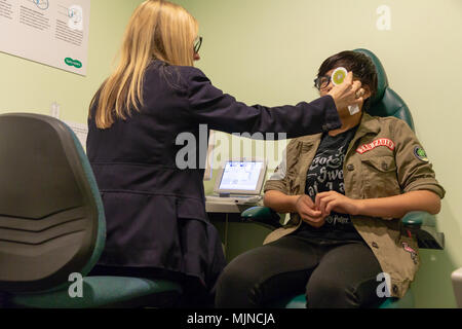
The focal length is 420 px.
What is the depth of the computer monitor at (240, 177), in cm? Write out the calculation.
Edges: (217, 178), (265, 177)
Physical span ≈ 26.5 cm
Span in the image = sqrt((265 - 217)^2 + (178 - 177)^2) = 48 px
Depth = focal length * physical span / span in the image = 420 * 26.5 / 48 = 231.9 cm
